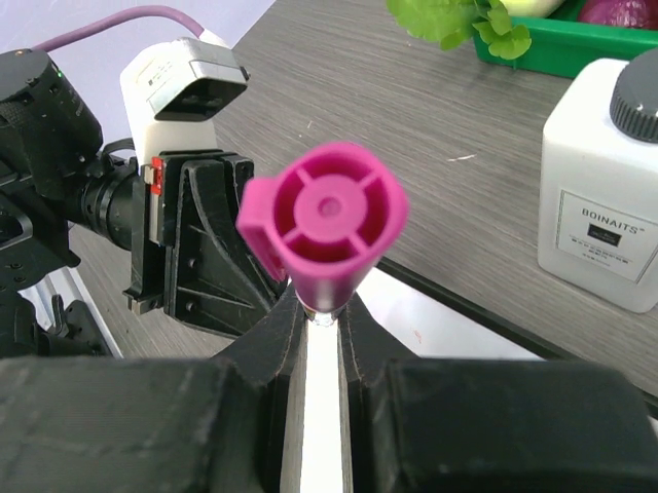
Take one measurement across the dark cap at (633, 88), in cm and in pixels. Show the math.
Actual size ~ 2.9 cm
Endpoints: (633, 59), (633, 138)
Size in pixels = 138 - 59 = 79 px
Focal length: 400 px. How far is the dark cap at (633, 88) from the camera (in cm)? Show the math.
Distance from the camera = focal length * actual size / size in pixels = 400 * 2.9 / 79 = 14.7 cm
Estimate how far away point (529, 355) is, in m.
0.278
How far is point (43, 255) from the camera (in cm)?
25.9
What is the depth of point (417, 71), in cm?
43.1
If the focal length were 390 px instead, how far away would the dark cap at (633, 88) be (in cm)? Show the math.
Distance from the camera = focal length * actual size / size in pixels = 390 * 2.9 / 79 = 14.3 cm
